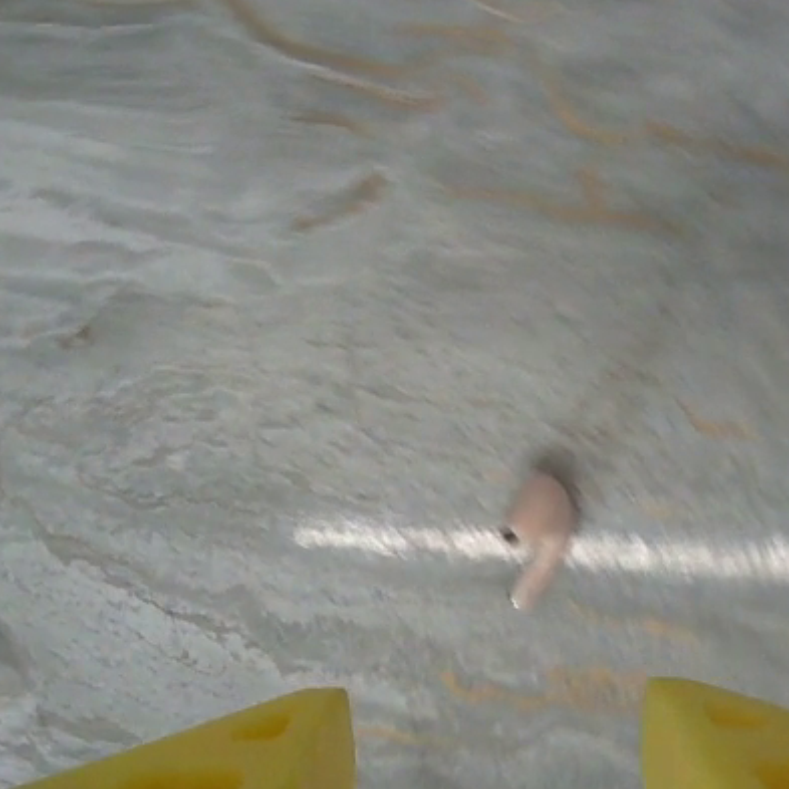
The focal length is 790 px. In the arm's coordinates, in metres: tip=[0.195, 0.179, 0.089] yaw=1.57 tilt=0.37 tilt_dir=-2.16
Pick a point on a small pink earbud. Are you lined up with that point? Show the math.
Small pink earbud: at (541, 529)
Spot straight below the gripper: (608, 505)
Offset right in the picture: about -0.014 m
Offset up in the picture: about -0.005 m
Picture right, in the arm's axes = (cos(yaw), sin(yaw)) = (cos(1.57), sin(1.57)) = (0.001, 1.000)
Picture up, in the arm's axes = (-sin(yaw), cos(yaw)) = (-1.000, 0.001)
Move = offset right * picture right + offset up * picture up = -0.014 * (0.001, 1.000) + (-0.005) * (-1.000, 0.001) = (0.005, -0.014) m
New position = tip + move = (0.195, 0.179) + (0.005, -0.014) = (0.200, 0.165) m
Length of the move = sqrt(0.005^2 + (-0.014)^2) = 0.015 m
Lined up (within 0.02 m)? 0.015 < 0.02, so yes
